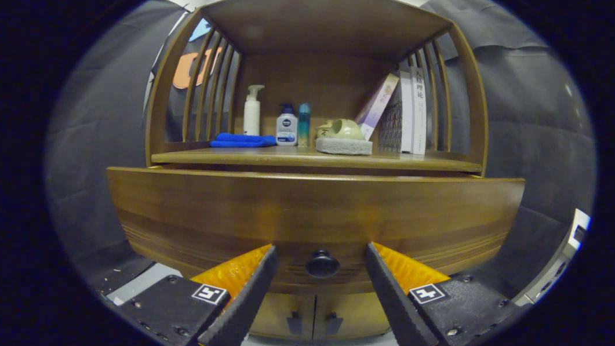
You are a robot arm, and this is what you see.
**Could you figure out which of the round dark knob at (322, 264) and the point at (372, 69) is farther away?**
point at (372, 69)

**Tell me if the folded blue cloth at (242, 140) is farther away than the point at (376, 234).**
Yes.

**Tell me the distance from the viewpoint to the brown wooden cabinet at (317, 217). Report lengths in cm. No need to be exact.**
14

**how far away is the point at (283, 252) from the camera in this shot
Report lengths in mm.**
146

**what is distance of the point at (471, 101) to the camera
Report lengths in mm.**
206

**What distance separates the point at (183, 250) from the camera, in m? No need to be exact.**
0.15

